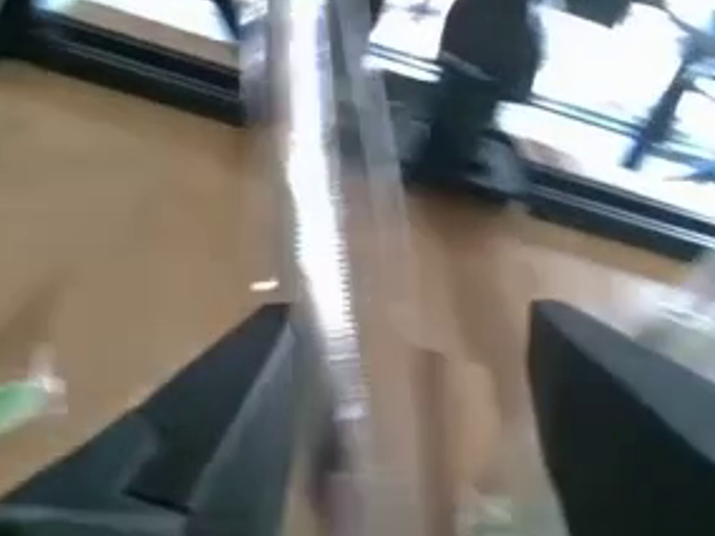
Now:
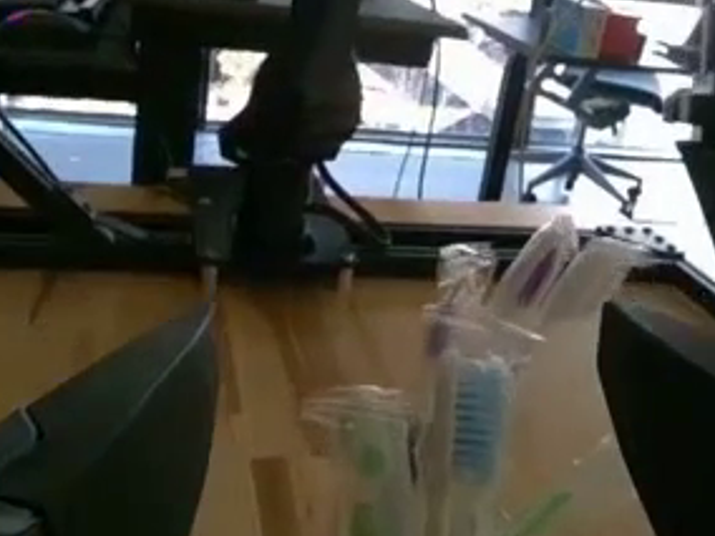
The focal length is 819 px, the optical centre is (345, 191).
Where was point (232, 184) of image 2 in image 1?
[426, 96]
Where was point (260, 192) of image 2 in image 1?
[454, 109]
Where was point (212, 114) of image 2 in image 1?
[395, 26]
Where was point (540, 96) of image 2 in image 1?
[690, 95]
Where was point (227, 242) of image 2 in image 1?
[418, 147]
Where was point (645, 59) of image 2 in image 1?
out of view
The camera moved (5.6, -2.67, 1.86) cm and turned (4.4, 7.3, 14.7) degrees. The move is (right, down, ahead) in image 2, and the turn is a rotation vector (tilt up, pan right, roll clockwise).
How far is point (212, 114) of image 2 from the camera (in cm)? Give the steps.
Match in image 1: (395, 26)
Lens distortion: small
With the camera's turn undone = (395, 26) rotated by (-4.4, -7.3, -14.7) degrees = (256, 96)
Shift in x = 256 - 212 = 44 px
Pixels from centre = 256 - 345 = -89 px
Depth = (focal length · move right - pixels from centre · move ahead) / shift = (819 · 5.6 - (-89) · 1.86) / 44 = (4586.4 - (-165.54)) / 44 = 4751.94 / 44 = 108.0 cm
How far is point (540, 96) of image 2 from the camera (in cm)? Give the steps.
Match in image 1: (690, 95)
Lens distortion: small
With the camera's turn undone = (690, 95) rotated by (-4.4, -7.3, -14.7) degrees = (546, 93)
Shift in x = 546 - 540 = 6 px, too small to triangulate
Depth ≈ 317.3 cm
